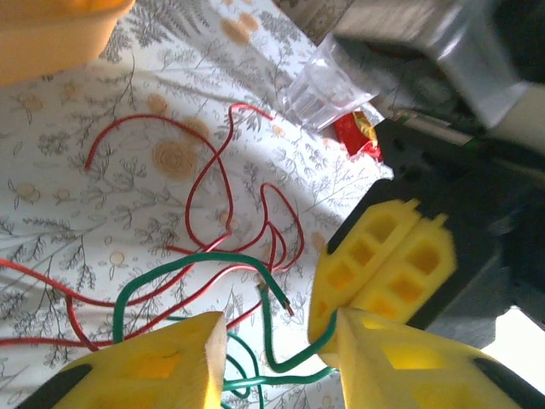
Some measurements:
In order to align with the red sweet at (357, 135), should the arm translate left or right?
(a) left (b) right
b
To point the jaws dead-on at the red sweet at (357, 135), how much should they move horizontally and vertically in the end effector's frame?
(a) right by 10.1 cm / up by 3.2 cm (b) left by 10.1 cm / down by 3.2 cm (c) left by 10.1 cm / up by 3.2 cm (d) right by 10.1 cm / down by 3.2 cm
d
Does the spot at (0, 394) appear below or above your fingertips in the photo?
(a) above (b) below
b
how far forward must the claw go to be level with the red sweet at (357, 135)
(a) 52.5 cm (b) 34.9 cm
b
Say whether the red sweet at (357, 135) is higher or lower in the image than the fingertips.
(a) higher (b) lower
a
